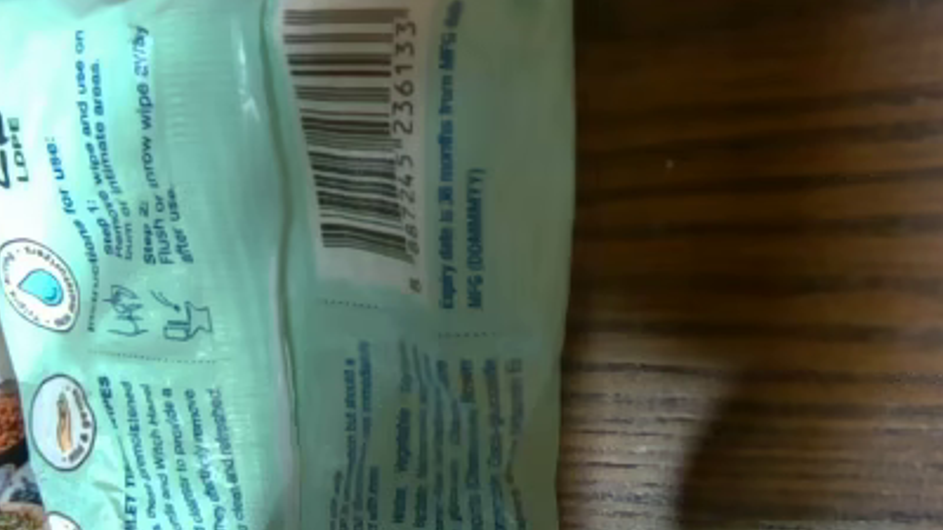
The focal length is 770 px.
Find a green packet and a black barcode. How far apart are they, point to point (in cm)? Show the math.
Green packet: at (251, 97), depth ≈ 7.6 cm
Black barcode: at (350, 45), depth ≈ 7.0 cm
Offset across the image ≈ 1.1 cm
Depth offset = 7.6 - 7.0 = 0.6 cm
Straight-line distance = √(offset across the image² + depth offset²) = √(1.1² + 0.6²) = 1.3 cm
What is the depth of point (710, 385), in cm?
9.5
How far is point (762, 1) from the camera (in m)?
0.077
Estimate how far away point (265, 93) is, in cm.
7.5
